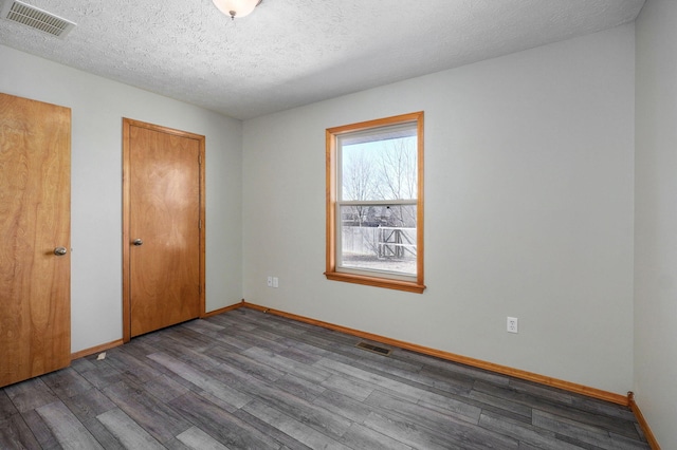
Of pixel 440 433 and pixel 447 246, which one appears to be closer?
pixel 440 433

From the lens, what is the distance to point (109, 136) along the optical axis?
2893 millimetres

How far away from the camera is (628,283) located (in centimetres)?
202

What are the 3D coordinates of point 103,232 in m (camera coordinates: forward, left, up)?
(2.86, 2.26, -0.08)

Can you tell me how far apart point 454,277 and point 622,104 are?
168 centimetres

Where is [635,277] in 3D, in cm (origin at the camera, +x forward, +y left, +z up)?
(198, -197, -35)

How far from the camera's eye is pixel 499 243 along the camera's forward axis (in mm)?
2449

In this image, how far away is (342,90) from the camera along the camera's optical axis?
3.15 metres

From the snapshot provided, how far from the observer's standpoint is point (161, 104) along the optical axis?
3.29 m

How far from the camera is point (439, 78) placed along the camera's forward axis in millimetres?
2701

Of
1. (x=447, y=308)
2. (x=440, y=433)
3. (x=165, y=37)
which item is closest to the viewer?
(x=440, y=433)

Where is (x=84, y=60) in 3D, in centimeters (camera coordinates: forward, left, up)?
(253, 216, 139)

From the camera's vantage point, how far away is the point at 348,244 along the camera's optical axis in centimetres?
345

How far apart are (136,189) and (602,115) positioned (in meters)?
4.07

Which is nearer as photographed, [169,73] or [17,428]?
[17,428]

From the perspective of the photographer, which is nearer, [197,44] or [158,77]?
[197,44]

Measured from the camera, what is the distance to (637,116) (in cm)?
195

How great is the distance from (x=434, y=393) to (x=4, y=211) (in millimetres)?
3436

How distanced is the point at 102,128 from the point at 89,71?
50cm

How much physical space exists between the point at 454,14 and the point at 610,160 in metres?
1.46

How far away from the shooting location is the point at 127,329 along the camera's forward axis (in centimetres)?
299

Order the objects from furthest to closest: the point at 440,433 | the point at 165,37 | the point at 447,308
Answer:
the point at 447,308 > the point at 165,37 > the point at 440,433

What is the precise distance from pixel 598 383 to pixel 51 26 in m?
4.56
